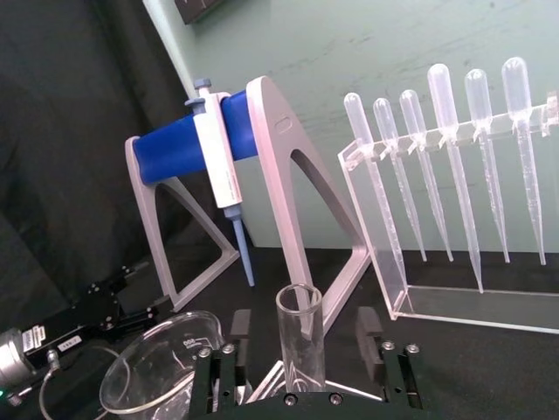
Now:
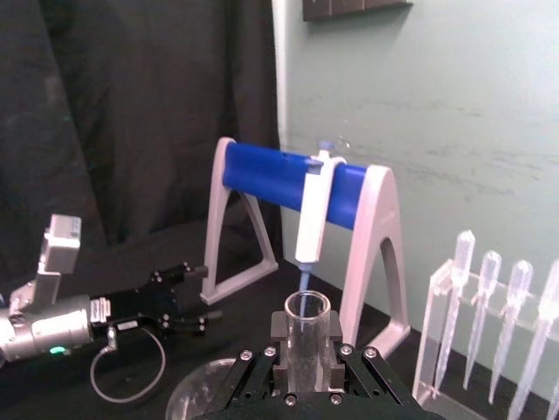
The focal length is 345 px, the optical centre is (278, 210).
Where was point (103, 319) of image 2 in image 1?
[38, 345]
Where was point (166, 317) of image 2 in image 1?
[108, 318]
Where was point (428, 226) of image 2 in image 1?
hidden
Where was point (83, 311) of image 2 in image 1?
[11, 343]
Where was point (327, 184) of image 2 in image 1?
[216, 119]
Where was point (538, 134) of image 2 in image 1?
[423, 31]
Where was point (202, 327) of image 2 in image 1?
[150, 315]
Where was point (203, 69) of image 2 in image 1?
[107, 100]
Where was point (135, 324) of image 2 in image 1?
[78, 339]
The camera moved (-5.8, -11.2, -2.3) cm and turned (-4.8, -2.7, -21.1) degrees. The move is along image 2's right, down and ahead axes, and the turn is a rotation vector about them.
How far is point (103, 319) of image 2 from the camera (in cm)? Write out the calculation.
Match in image 1: (38, 345)
Lens distortion: small
Without the rotation = (38, 345) rotated by (4.8, 2.7, 21.1) degrees = (40, 223)
Disparity in y = 223 − 319 = -96 px
Pixels from centre = 223 − 210 = 13 px
Depth = (focal length × move down − pixels from centre × move ahead) ÷ disparity = (345 × (-11.2) − 13 × (-2.3)) ÷ (-96) = (-3864 − (-29.9)) ÷ (-96) = -3834.1 ÷ (-96) = 39.9 cm
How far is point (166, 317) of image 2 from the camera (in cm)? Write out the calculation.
Match in image 1: (108, 318)
Lens distortion: small
Without the rotation = (108, 318) rotated by (4.8, 2.7, 21.1) degrees = (109, 223)
Disparity in y = 223 − 317 = -94 px
Pixels from centre = 223 − 210 = 13 px
Depth = (focal length × move down − pixels from centre × move ahead) ÷ disparity = (345 × (-11.2) − 13 × (-2.3)) ÷ (-94) = (-3864 − (-29.9)) ÷ (-94) = -3834.1 ÷ (-94) = 40.8 cm
